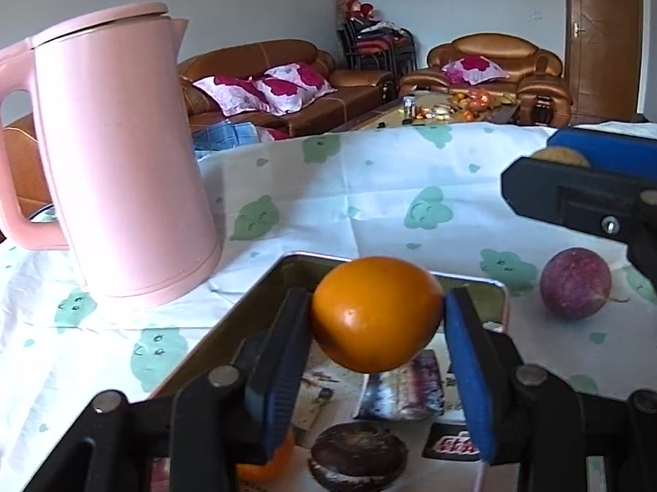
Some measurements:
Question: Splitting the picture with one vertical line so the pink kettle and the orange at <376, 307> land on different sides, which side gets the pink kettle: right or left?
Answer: left

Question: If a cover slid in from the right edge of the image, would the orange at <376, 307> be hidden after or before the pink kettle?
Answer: before

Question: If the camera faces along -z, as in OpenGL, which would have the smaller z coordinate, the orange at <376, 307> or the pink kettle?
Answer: the pink kettle

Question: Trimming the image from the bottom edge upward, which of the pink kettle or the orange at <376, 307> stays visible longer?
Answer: the pink kettle

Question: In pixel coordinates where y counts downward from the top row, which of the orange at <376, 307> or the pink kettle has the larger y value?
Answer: the orange

